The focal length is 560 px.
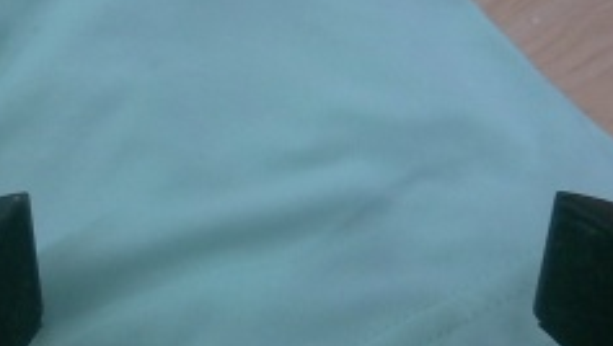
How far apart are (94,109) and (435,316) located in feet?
0.302

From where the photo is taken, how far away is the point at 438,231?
136 millimetres

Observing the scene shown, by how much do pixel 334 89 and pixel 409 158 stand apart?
0.026 meters

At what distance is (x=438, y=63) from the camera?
0.517ft

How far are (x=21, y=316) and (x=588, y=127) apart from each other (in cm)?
14.4

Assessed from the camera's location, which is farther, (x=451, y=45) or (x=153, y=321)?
(x=451, y=45)

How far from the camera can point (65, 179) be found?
0.401 ft

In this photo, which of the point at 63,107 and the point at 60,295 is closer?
the point at 60,295

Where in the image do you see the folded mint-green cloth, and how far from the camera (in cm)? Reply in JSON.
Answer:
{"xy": [200, 130], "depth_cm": 13.4}

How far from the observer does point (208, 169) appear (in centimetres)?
13.1

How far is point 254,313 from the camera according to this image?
11.8 centimetres

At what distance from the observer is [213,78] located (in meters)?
0.141

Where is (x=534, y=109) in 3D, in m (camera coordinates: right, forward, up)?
(0.059, 0.157, 0.017)

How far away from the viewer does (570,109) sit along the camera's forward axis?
0.524 feet

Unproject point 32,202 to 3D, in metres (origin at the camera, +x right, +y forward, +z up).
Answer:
(-0.061, 0.118, -0.007)

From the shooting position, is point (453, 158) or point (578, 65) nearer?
point (453, 158)

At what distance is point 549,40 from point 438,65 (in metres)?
0.036

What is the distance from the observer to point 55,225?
0.383 ft
